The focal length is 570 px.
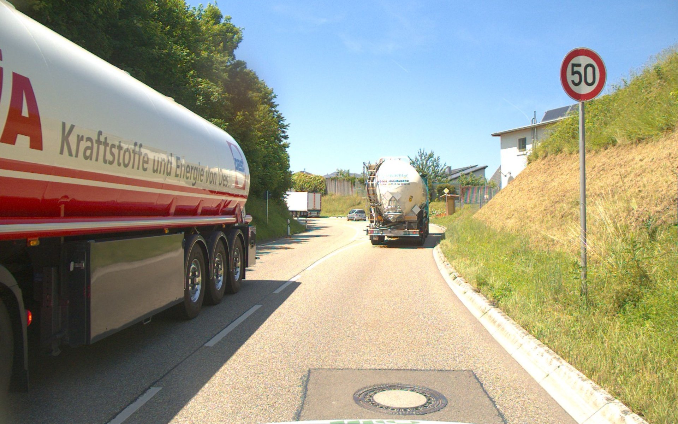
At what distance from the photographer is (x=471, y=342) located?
22.4 feet

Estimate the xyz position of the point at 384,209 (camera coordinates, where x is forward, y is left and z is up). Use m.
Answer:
(24.65, -1.72, -0.03)

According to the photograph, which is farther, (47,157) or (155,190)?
(155,190)

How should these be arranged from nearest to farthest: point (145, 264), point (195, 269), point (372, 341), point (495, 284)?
point (145, 264), point (372, 341), point (195, 269), point (495, 284)

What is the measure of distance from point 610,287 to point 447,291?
16.2 feet

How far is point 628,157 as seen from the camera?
1467 centimetres

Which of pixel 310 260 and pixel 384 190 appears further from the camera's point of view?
pixel 384 190

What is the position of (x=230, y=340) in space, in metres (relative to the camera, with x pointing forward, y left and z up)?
(6.92, 1.39, -1.53)

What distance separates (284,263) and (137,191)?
35.9 feet

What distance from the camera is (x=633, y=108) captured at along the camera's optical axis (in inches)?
699

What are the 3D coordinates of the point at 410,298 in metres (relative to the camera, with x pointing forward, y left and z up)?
(10.32, -1.20, -1.55)

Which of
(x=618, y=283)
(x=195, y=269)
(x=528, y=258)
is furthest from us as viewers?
(x=528, y=258)

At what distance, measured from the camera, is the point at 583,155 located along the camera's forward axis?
20.4 metres

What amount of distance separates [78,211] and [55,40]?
4.82ft

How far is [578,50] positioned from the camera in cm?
654

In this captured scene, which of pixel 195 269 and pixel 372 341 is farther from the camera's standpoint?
pixel 195 269

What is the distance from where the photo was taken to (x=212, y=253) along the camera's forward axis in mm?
9063

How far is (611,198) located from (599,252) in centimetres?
628

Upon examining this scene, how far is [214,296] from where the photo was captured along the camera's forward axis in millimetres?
9689

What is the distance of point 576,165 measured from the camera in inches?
779

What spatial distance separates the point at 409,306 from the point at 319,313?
1.66m

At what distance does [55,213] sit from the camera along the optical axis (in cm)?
494

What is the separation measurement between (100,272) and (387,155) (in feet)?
66.7
